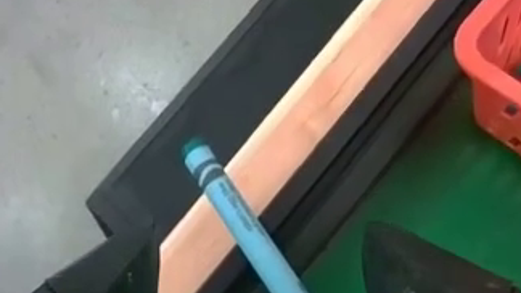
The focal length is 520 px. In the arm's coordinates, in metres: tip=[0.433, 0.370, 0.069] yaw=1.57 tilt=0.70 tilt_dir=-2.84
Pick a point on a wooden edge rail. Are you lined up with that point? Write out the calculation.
Wooden edge rail: pixel (341, 66)
Going straight down, the gripper lands at: (286, 261)
Offset right in the image: about 0.019 m
Offset up in the image: about 0.068 m
Image right, in the arm's axes = (cos(yaw), sin(yaw)) = (cos(1.57), sin(1.57)) = (0.001, 1.000)
Image up, in the arm's axes = (-sin(yaw), cos(yaw)) = (-1.000, 0.001)
Move = offset right * image right + offset up * image up = 0.019 * (0.001, 1.000) + 0.068 * (-1.000, 0.001) = (-0.068, 0.019) m
Target = tip + move = (0.433, 0.370) + (-0.068, 0.019) = (0.365, 0.389) m
Distance to move = sqrt((-0.068)^2 + 0.019^2) = 0.071 m
Lined up (within 0.02 m)? 0.071 >= 0.02, so no
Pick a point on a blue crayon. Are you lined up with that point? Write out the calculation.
Blue crayon: pixel (262, 258)
Going straight down, the gripper lands at: (286, 261)
Offset right in the image: about -0.007 m
Offset up in the image: about 0.001 m
Image right, in the arm's axes = (cos(yaw), sin(yaw)) = (cos(1.57), sin(1.57)) = (0.001, 1.000)
Image up, in the arm's axes = (-sin(yaw), cos(yaw)) = (-1.000, 0.001)
Move = offset right * image right + offset up * image up = -0.007 * (0.001, 1.000) + 0.001 * (-1.000, 0.001) = (-0.001, -0.007) m
Target = tip + move = (0.433, 0.370) + (-0.001, -0.007) = (0.432, 0.363) m
Distance to move = sqrt((-0.001)^2 + (-0.007)^2) = 0.007 m
Lined up (within 0.02 m)? 0.007 < 0.02, so yes
